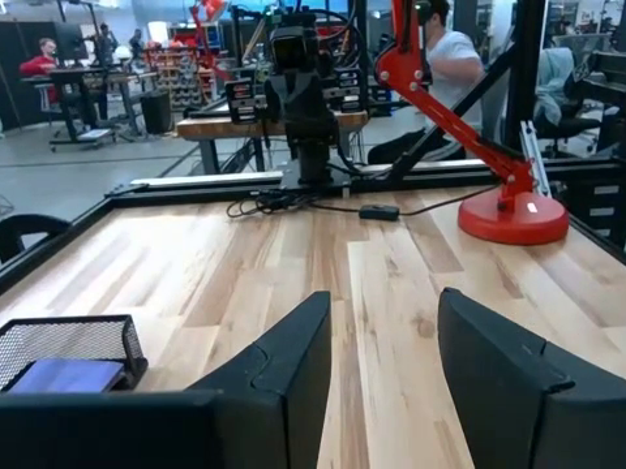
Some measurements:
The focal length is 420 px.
* **point column 90, row 177/point column 9, row 297 farther from lens:** Point column 90, row 177
* **point column 118, row 115/point column 325, row 129 farther from lens:** Point column 118, row 115
* **point column 317, row 69/point column 463, row 308 farther from lens:** Point column 317, row 69
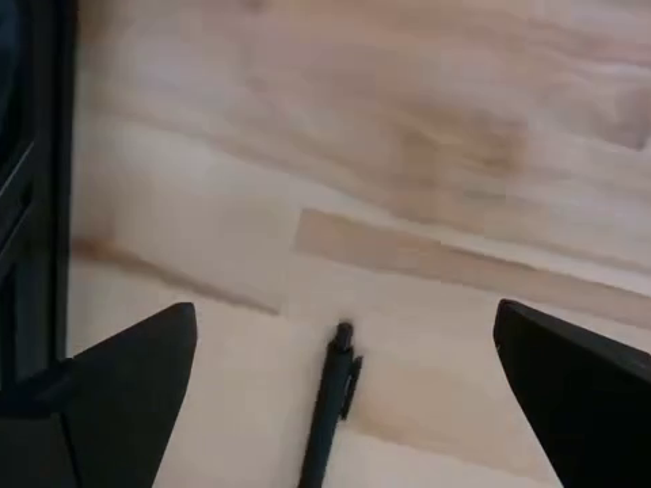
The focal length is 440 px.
* **point column 365, row 38/point column 103, row 301 farther from lens:** Point column 103, row 301
* **point column 86, row 330/point column 258, row 71 farther from lens:** Point column 86, row 330
